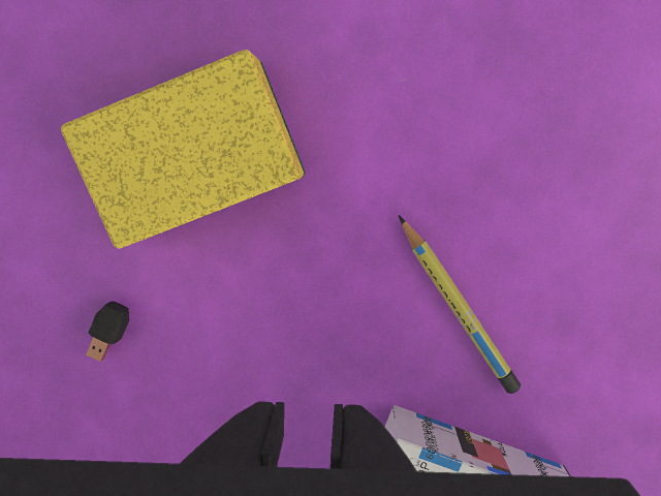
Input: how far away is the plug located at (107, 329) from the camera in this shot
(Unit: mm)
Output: 276 mm.
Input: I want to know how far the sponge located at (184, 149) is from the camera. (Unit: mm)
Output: 244 mm.
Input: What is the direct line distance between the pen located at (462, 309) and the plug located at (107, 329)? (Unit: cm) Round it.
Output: 17 cm.
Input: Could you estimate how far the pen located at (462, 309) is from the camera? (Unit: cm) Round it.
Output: 27 cm.
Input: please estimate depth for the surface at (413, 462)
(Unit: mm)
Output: 253 mm.
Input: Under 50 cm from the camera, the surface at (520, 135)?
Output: Yes.
